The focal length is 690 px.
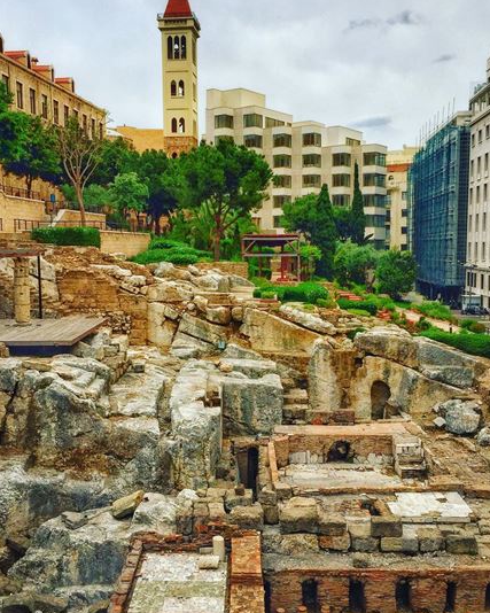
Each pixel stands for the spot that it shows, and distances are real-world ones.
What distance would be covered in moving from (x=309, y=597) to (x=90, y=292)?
761 inches

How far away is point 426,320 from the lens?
3403 cm

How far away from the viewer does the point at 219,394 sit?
22490 millimetres

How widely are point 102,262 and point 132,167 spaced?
22543mm

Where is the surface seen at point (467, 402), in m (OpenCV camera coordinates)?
(8.20, 3.53, 25.46)

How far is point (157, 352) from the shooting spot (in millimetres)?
28283

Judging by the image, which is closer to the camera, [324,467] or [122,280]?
[324,467]

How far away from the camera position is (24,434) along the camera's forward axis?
61.5 ft

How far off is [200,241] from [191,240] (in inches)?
27.9

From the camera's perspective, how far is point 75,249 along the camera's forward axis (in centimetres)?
3174

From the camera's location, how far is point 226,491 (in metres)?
15.6

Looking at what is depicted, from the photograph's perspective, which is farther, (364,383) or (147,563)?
(364,383)

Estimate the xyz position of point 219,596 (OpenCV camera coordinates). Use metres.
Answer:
(-0.41, 4.76, 11.23)

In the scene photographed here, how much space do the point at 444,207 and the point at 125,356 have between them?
39.5 m

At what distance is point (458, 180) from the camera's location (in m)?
55.3

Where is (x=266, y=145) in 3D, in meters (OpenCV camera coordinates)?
(2.29, -16.97, 73.23)

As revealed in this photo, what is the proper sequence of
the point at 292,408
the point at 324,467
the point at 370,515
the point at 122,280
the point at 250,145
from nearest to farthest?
the point at 370,515, the point at 324,467, the point at 292,408, the point at 122,280, the point at 250,145

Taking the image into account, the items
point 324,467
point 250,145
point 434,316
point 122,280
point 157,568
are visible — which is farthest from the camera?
point 250,145

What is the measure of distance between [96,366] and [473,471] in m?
11.5

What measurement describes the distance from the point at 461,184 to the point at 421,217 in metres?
10.0

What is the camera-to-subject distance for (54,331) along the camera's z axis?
24.0m

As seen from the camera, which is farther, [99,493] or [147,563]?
[99,493]

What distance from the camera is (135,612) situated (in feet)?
35.3
